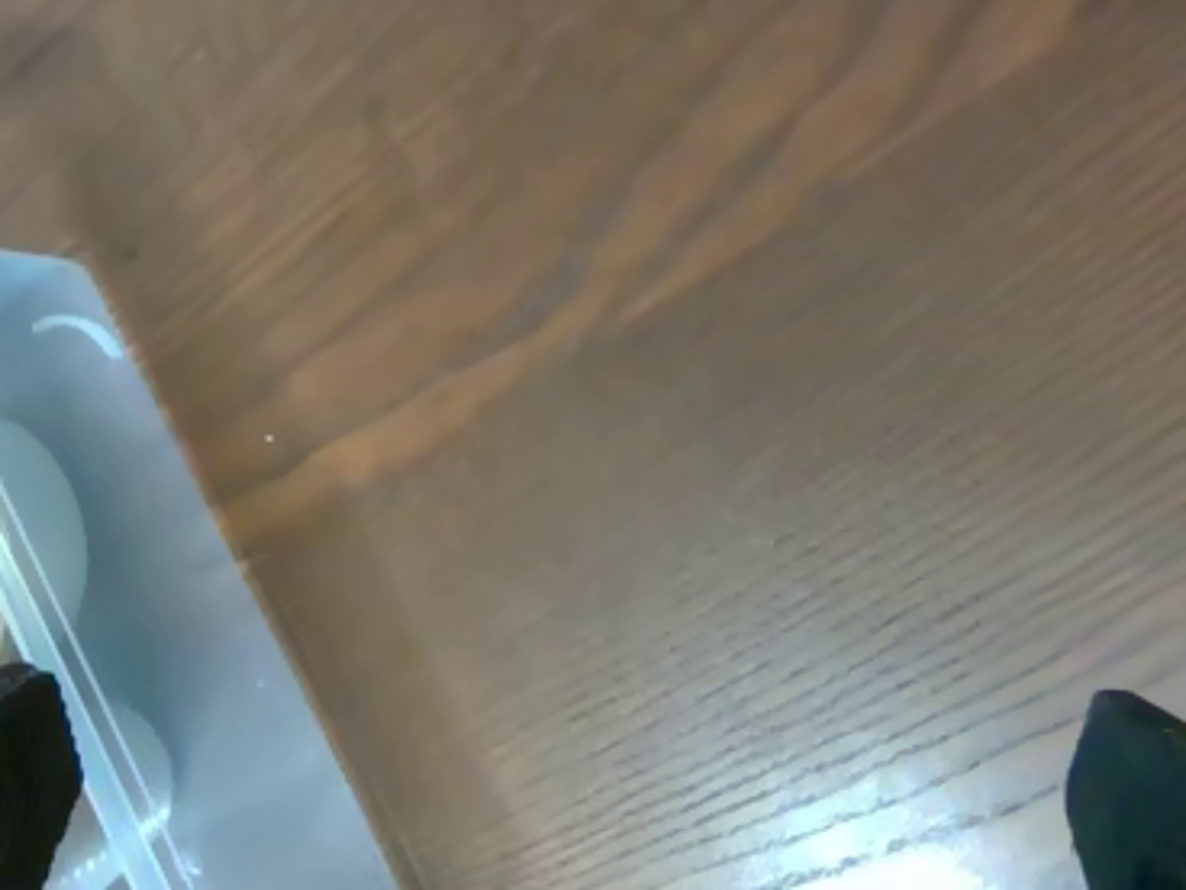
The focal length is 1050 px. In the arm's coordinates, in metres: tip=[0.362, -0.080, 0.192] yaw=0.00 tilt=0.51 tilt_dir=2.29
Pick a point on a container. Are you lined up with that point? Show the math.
Container: pixel (220, 869)
Going straight down, the gripper lands at: (816, 476)
Offset right in the picture ≈ -0.199 m
Offset up in the picture ≈ -0.150 m
Picture right, in the arm's axes = (cos(yaw), sin(yaw)) = (cos(0.00), sin(0.00)) = (1.000, 0.000)
Picture up, in the arm's axes = (-sin(yaw), cos(yaw)) = (0.000, 1.000)
Move = offset right * picture right + offset up * picture up = -0.199 * (1.000, 0.000) + (-0.150) * (0.000, 1.000) = (-0.199, -0.150) m
Goal = tip + move = (0.362, -0.080) + (-0.199, -0.150) = (0.163, -0.230) m
Distance to move = sqrt((-0.199)^2 + (-0.150)^2) = 0.249 m
Lined up (within 0.02 m)? 0.249 >= 0.02, so no
